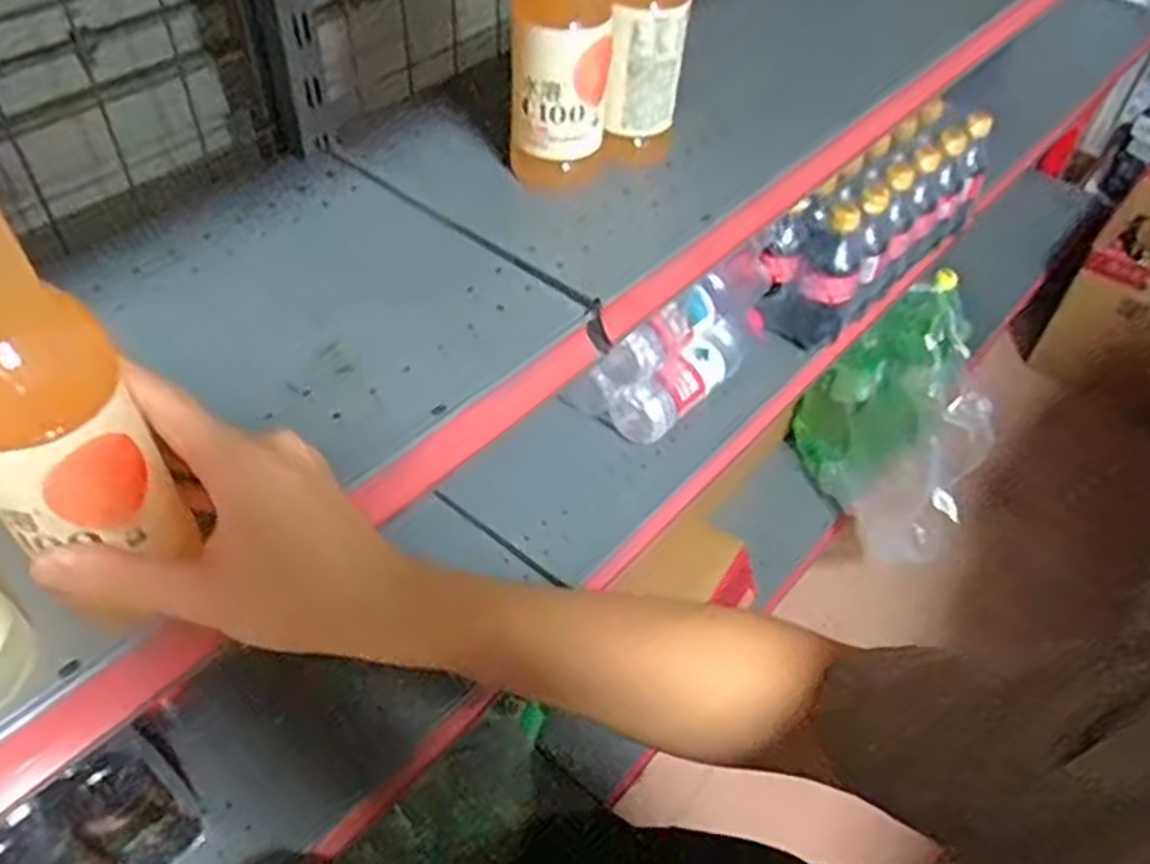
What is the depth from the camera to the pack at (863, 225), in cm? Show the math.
Opposite edges: (762, 318), (993, 119)
True size across the line of sight ≈ 35.7 cm
Apparent size = √((993 − 762)² + (318 − 119)²) = 305 px
Focal length ≈ 860 px
Distance = focal length × true size ÷ apparent size = 860 × 35.7 ÷ 305 = 100.7 cm
